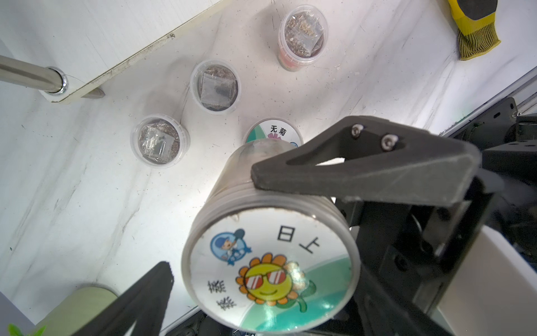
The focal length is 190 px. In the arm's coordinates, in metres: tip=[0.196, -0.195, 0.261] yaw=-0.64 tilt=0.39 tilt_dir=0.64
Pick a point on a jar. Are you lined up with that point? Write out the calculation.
Jar: pixel (270, 262)
Spot straight below the gripper: (264, 272)
Offset right in the image: about 0.001 m
Offset up in the image: about 0.012 m
Image right, in the arm's axes = (cos(yaw), sin(yaw)) = (cos(-0.64), sin(-0.64)) = (0.802, -0.597)
Image up, in the arm's axes = (-sin(yaw), cos(yaw)) = (0.597, 0.802)
Move = offset right * image right + offset up * image up = 0.001 * (0.802, -0.597) + 0.012 * (0.597, 0.802) = (0.008, 0.009) m
Goal = tip + move = (0.196, -0.195) + (0.008, 0.009) = (0.204, -0.186) m
Distance to move = sqrt(0.008^2 + 0.009^2) = 0.012 m
Lined up (within 0.02 m)? 0.012 < 0.02, so yes
